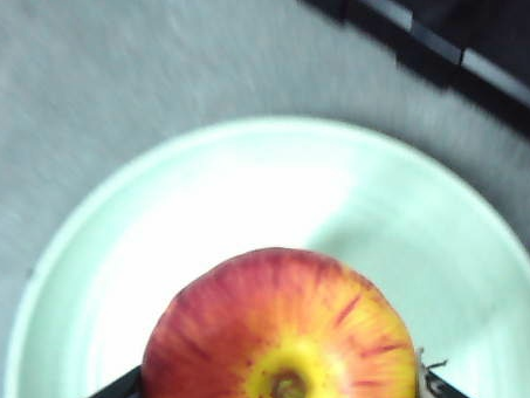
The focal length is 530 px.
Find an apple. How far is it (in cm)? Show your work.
Pixel: (280, 364)
Opposite edges: (144, 390), (415, 390)
Size in the image = 415 − 144 = 271 px
Actual size ≈ 6.1 cm
Distance = focal length × actual size / size in the image = 530 × 6.1 / 271 = 11.9 cm
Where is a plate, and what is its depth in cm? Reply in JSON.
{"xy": [337, 189], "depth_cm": 21.2}
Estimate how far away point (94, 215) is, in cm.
20.6
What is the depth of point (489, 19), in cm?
20.6
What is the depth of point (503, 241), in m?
0.193
